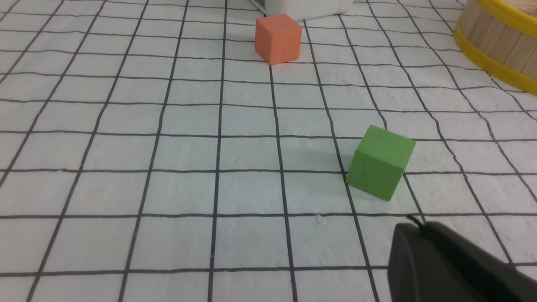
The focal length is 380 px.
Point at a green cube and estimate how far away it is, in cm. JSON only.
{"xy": [381, 162], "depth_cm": 27.8}
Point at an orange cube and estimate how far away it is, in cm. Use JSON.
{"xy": [278, 38], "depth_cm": 41.0}
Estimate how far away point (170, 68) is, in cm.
40.8
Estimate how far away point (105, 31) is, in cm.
45.0
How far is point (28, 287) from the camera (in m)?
0.224
